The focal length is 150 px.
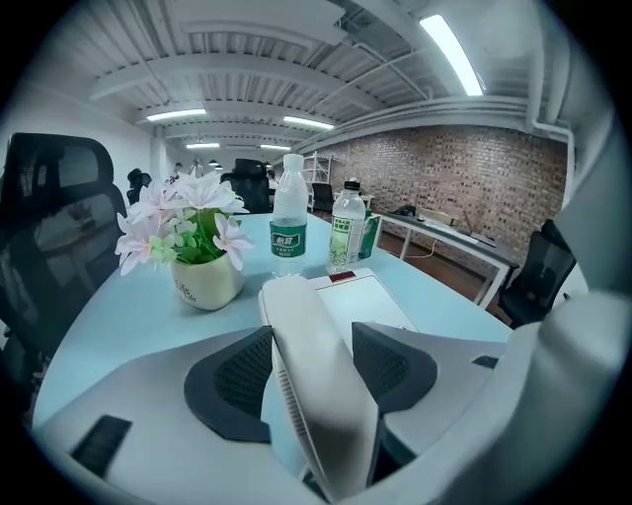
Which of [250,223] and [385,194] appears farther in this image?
[385,194]

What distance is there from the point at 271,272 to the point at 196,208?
0.649 ft

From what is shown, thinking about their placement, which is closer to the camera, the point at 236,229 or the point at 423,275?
the point at 236,229

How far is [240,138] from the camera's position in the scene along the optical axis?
416.3 cm

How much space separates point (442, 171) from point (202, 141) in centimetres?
644.2

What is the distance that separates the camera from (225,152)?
418.7 centimetres

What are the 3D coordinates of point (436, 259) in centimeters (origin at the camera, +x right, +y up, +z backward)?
(231.4, -17.0, -238.7)

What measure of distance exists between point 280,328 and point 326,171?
17.738 feet

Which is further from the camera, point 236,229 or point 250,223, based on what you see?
point 250,223

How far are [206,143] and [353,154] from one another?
4.610m

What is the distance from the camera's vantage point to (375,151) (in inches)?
126.76

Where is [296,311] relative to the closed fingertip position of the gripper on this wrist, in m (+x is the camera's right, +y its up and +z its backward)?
(-0.023, 0.006, -0.002)

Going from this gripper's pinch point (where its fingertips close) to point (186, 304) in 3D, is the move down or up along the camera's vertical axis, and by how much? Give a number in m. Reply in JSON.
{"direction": "down", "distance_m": 0.035}

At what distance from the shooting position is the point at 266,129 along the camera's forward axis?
386.5cm

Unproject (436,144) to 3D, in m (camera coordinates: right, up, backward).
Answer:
(2.351, 2.068, -2.039)

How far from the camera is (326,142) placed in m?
4.280

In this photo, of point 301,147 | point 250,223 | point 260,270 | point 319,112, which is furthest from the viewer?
point 301,147

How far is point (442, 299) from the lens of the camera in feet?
0.813

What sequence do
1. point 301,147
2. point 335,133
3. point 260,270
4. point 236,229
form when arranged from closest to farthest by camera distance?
point 236,229, point 260,270, point 335,133, point 301,147

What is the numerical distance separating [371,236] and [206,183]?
0.353m

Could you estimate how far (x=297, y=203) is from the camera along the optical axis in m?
0.219

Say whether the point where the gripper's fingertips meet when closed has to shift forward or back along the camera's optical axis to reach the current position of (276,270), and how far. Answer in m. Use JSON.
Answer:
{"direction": "forward", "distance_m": 0.144}

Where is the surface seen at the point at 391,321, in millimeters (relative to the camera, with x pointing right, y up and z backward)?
(83, -77, -144)

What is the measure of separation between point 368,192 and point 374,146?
4.029ft

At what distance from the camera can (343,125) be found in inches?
123.99

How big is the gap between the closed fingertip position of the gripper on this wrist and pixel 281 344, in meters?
0.038

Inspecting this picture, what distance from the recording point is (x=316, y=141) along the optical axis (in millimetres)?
4513
